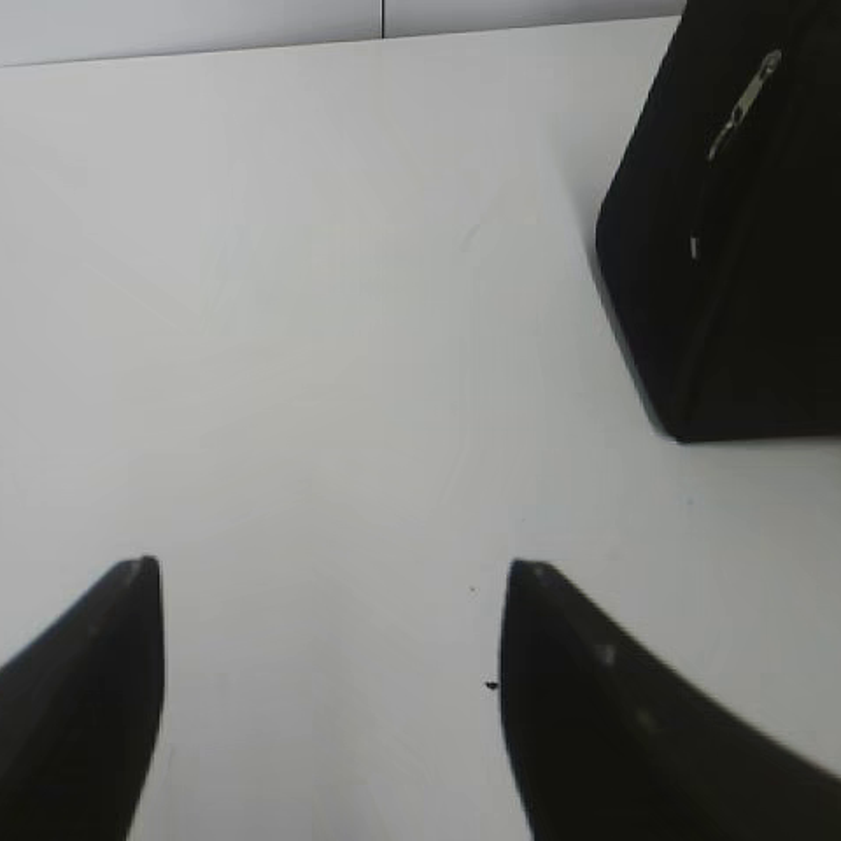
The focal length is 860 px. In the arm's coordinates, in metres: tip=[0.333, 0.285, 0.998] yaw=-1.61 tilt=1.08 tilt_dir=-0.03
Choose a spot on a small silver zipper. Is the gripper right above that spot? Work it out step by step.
Small silver zipper: at (745, 104)
Where the gripper would land: below the picture
Gap right in the picture: about 0.144 m
Gap up in the picture: about 0.226 m
Picture right, in the arm's axes = (cos(yaw), sin(yaw)) = (cos(-1.61), sin(-1.61)) = (-0.039, -0.999)
Picture up, in the arm's axes = (-sin(yaw), cos(yaw)) = (0.999, -0.039)
Move = gap right * picture right + gap up * picture up = 0.144 * (-0.039, -0.999) + 0.226 * (0.999, -0.039) = (0.220, -0.153) m
Target = tip + move = (0.333, 0.285) + (0.220, -0.153) = (0.553, 0.132) m
Distance to move = sqrt(0.220^2 + (-0.153)^2) = 0.268 m
Lined up (within 0.02 m)? 0.268 >= 0.02, so no
